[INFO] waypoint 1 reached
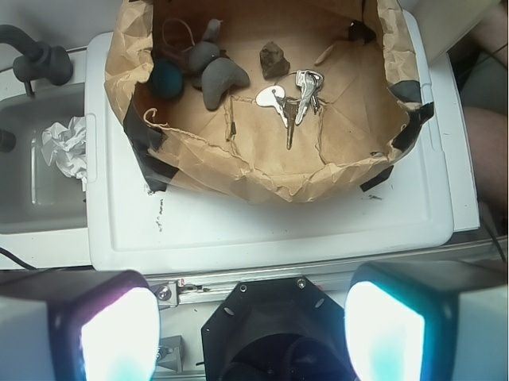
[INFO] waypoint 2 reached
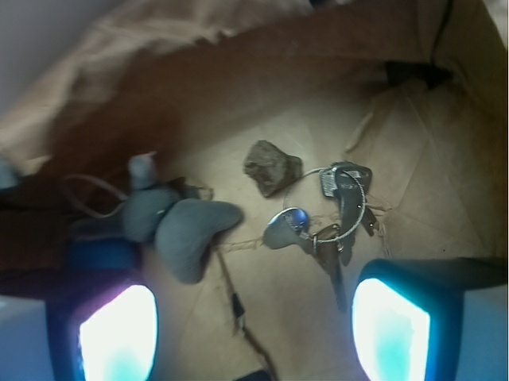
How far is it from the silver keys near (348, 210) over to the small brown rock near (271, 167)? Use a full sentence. Between the silver keys near (348, 210) and the small brown rock near (271, 167), the distance is 0.056 m.
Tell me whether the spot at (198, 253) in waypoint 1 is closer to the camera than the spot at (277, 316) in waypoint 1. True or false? false
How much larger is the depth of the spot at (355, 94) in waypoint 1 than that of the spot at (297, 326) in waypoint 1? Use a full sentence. Compared with the spot at (297, 326) in waypoint 1, the spot at (355, 94) in waypoint 1 is farther from the lens by 0.085 m.
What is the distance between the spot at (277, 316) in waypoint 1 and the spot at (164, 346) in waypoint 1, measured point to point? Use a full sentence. The estimated distance from the spot at (164, 346) in waypoint 1 to the spot at (277, 316) in waypoint 1 is 0.130 m.
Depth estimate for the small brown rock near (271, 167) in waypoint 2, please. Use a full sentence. The small brown rock near (271, 167) in waypoint 2 is at a depth of 0.146 m.
